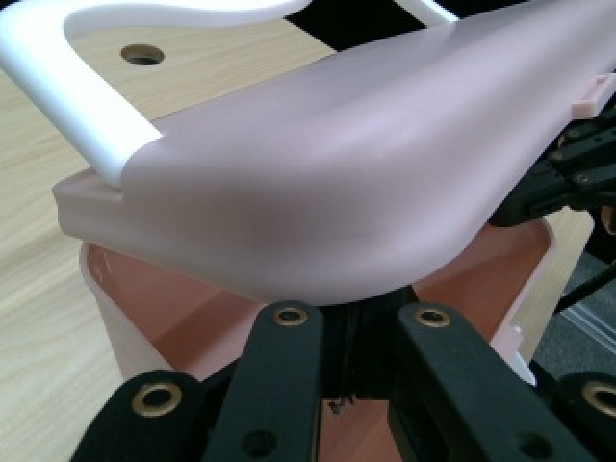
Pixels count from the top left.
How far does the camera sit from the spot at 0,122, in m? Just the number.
0.367
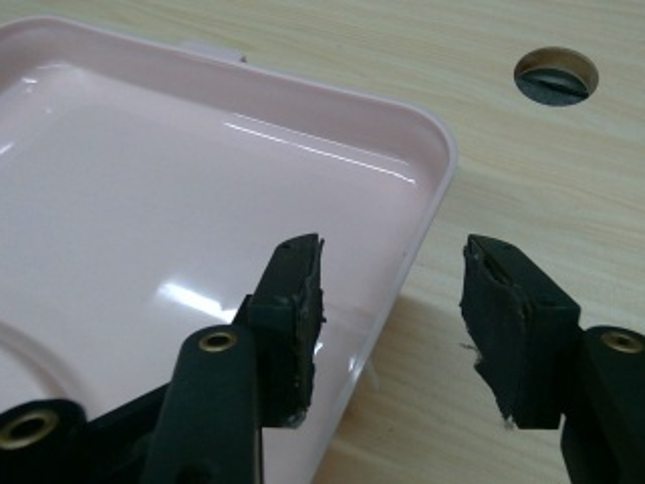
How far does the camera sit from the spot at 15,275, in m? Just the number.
0.200
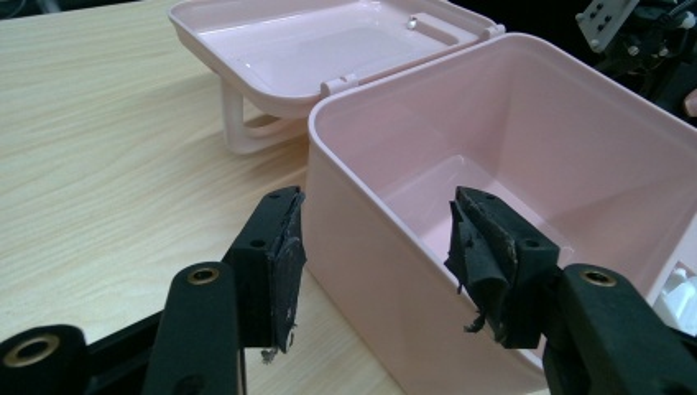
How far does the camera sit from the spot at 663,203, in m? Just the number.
0.239
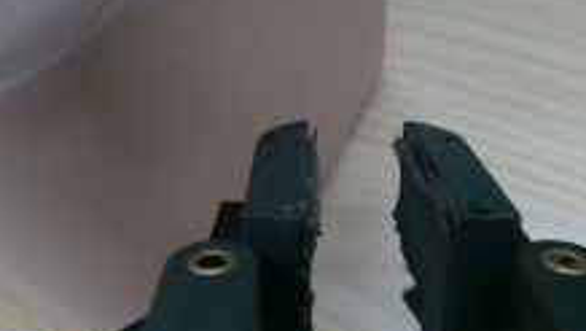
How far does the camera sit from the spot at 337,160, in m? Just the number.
0.210
